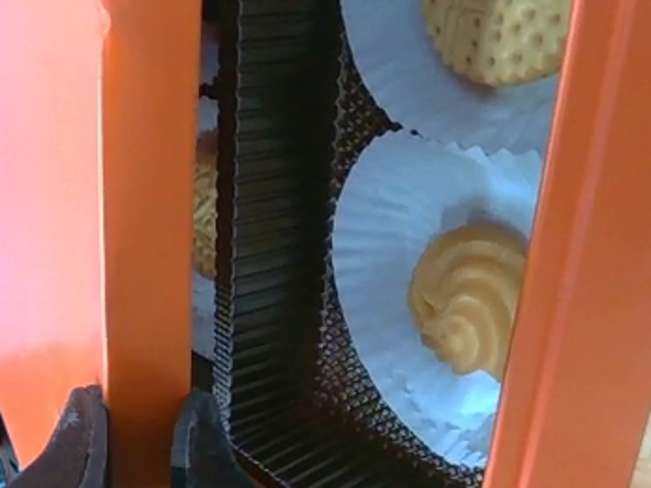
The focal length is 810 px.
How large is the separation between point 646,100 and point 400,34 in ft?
0.292

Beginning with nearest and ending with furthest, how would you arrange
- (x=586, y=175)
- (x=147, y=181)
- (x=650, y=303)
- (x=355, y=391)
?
(x=147, y=181), (x=586, y=175), (x=650, y=303), (x=355, y=391)

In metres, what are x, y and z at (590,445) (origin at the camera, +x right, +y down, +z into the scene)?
(0.057, 0.045, 0.186)

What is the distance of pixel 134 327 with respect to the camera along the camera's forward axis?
4.52 inches

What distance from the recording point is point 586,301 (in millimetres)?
162

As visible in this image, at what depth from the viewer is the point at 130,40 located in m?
0.101

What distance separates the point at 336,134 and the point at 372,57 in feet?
0.108

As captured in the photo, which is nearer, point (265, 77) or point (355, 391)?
point (265, 77)

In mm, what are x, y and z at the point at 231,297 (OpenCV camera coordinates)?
(-31, 18, 263)

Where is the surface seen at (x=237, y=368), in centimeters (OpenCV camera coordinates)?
(-3.0, 4.2, 26.7)

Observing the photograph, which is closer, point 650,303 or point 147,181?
point 147,181

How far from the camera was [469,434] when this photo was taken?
0.238 m

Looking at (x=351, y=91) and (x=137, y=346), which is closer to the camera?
(x=137, y=346)

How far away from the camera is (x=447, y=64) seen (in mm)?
222

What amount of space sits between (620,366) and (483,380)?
0.168 feet

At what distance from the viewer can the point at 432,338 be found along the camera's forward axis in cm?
23.7

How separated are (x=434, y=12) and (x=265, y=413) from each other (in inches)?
5.48

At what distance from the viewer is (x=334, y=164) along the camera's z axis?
10.38 inches

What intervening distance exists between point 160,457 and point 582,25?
94 mm

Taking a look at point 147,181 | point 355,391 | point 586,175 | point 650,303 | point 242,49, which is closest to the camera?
point 147,181

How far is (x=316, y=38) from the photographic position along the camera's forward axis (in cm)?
25.1

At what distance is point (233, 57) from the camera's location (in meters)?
0.245

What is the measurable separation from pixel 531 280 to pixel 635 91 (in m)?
0.036
